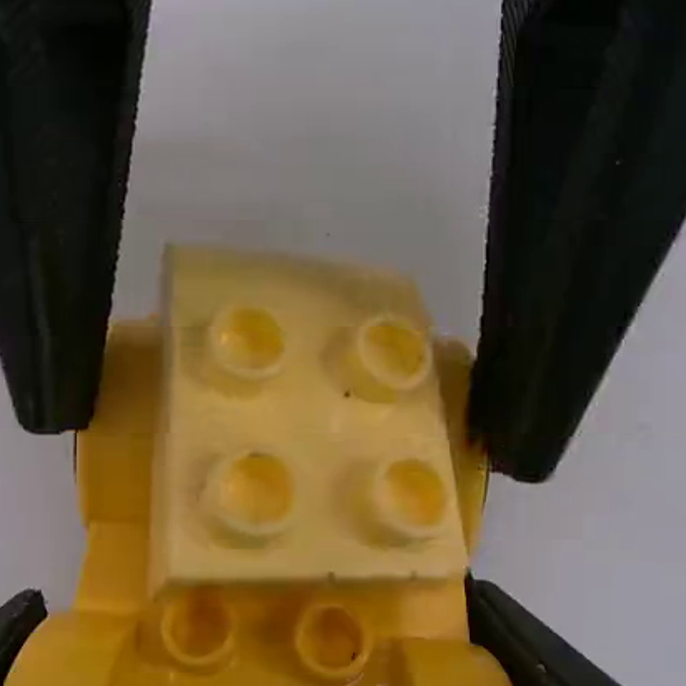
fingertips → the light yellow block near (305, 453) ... 3.5 cm
